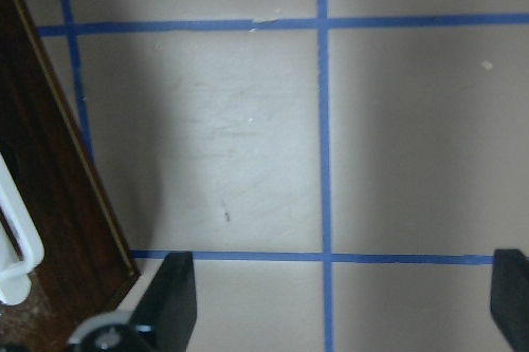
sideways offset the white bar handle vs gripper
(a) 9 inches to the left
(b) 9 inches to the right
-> a
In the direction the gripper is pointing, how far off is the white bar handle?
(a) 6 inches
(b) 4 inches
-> a
